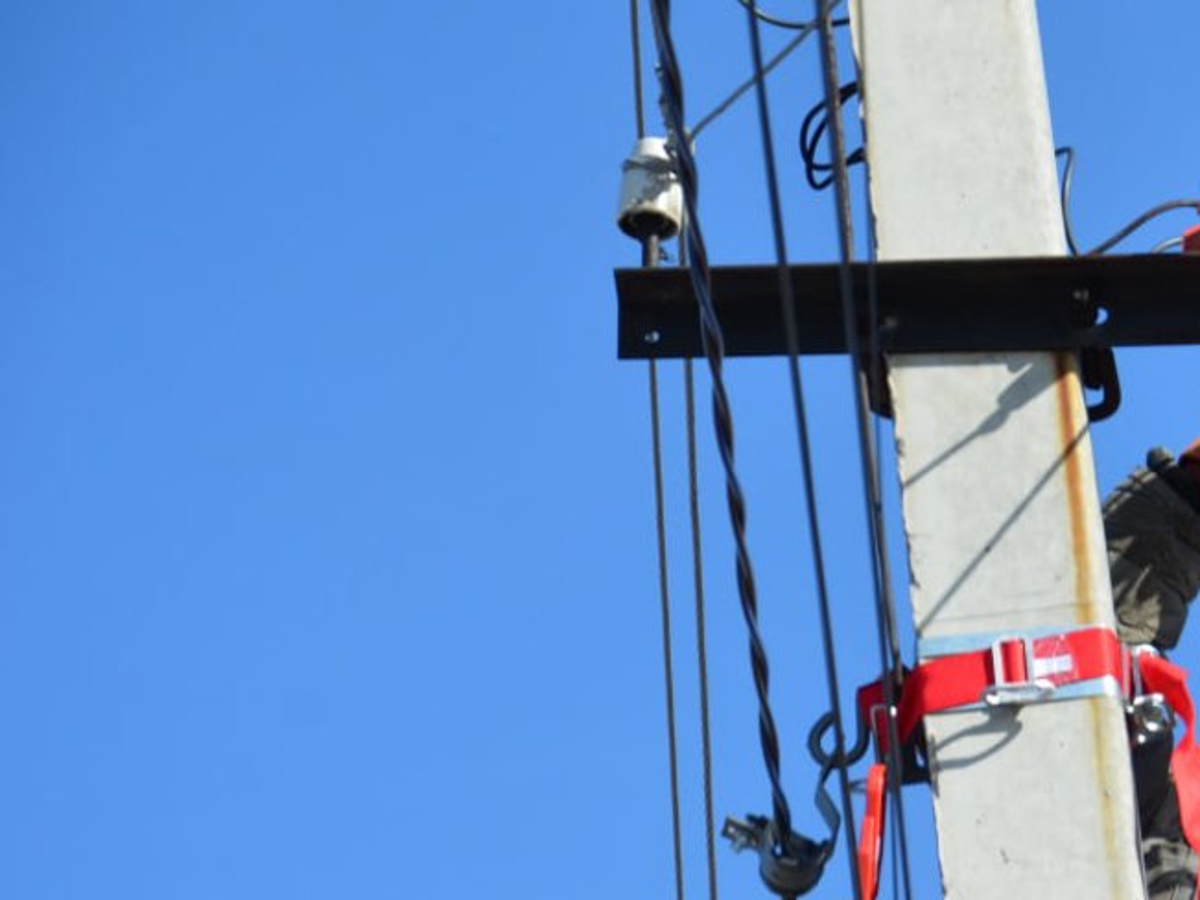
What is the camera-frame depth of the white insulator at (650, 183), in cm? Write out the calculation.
Opposite edges: (647, 136), (651, 241)
Physical size across the line of sight ≈ 14.9 cm
Size in the image = √((651 − 647)² + (241 − 136)²) = 105 px
Focal length ≈ 6670 px
Distance from the camera = focal length × physical size / size in the image = 6670 × 14.9 / 105 = 946.5 cm
